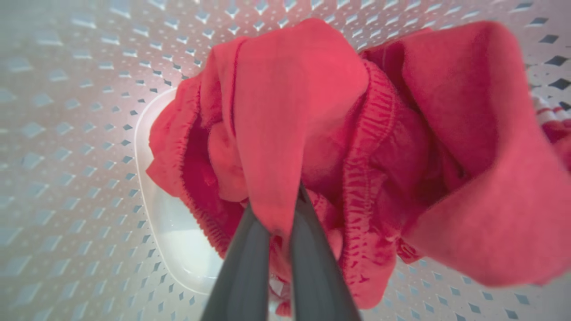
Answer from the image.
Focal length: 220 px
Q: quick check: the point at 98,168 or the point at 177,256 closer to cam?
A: point at 98,168
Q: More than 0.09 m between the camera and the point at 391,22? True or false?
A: true
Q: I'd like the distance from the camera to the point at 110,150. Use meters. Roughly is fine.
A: 0.13
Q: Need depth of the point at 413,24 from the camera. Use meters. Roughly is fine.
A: 0.12
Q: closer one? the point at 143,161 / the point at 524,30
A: point at 524,30
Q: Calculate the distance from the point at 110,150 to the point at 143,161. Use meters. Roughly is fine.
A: 0.03
